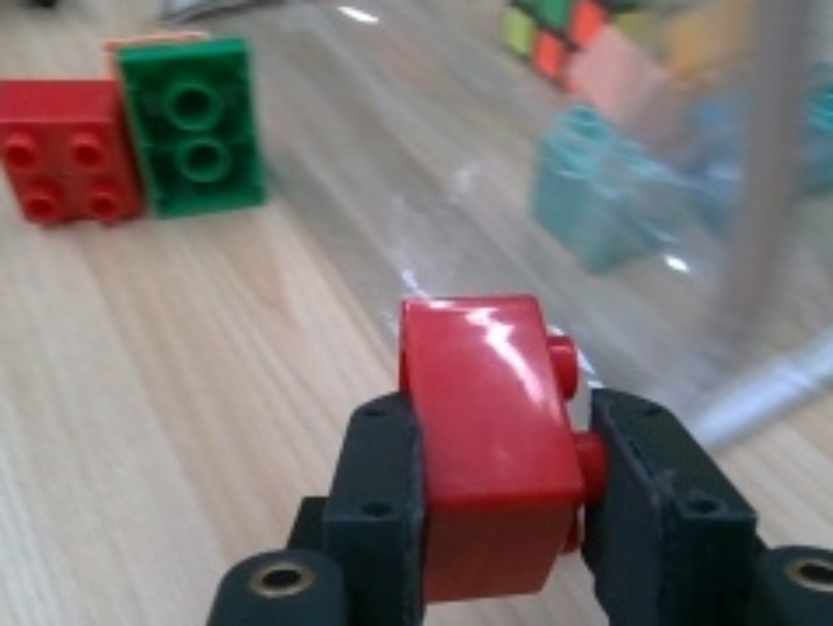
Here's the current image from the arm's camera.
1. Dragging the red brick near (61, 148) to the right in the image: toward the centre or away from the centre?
toward the centre
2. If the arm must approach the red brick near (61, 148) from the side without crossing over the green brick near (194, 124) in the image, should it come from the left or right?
left
